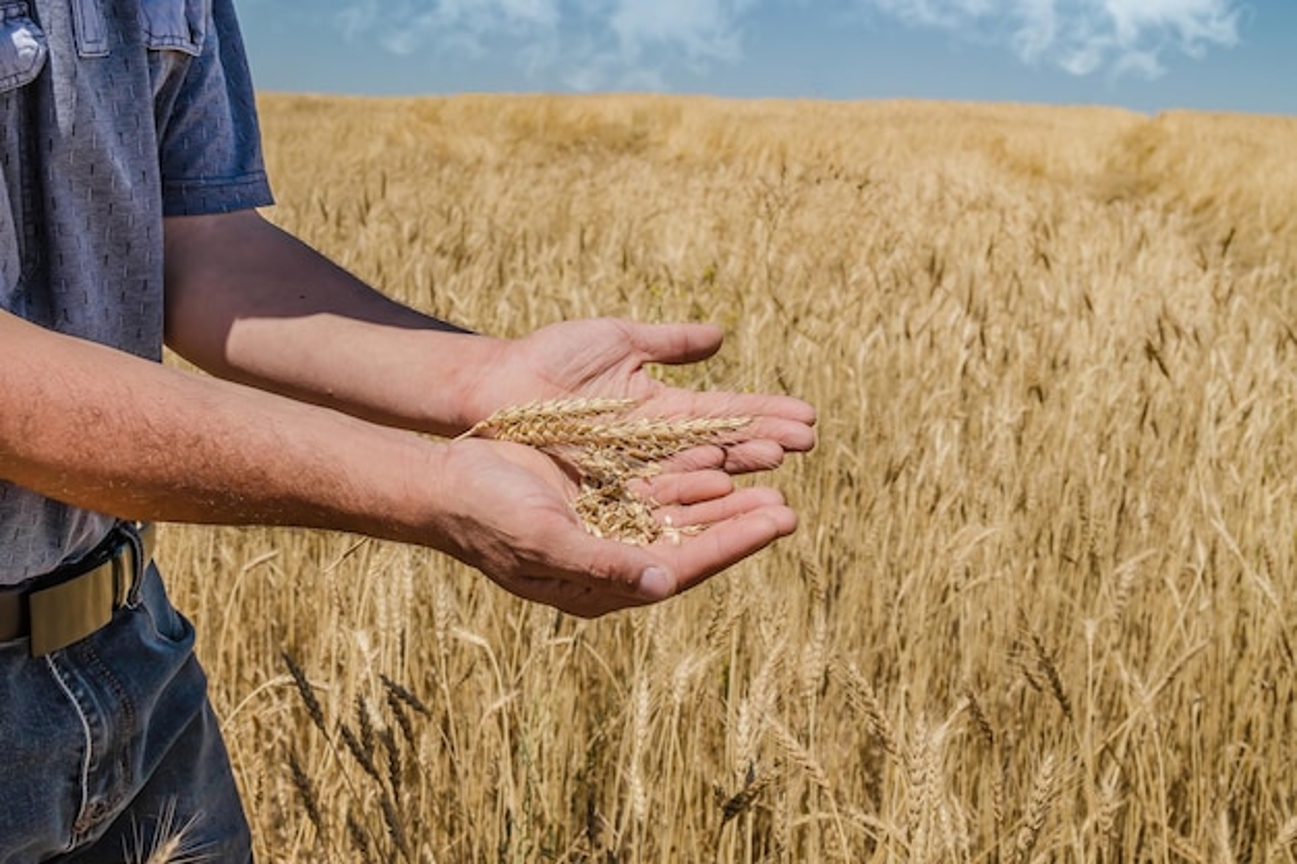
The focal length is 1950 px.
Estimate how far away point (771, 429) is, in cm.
113.3
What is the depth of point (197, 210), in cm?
115.4
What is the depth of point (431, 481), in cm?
91.7
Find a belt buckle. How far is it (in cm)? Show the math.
Location: (83, 599)
Opposite edges: (32, 643), (146, 554)
Size in pixels = sqrt((146 - 32)^2 + (643 - 554)^2) = 145 px
True size: about 7.5 cm
Depth = focal length * true size / size in pixels = 1950 * 7.5 / 145 = 100.9 cm
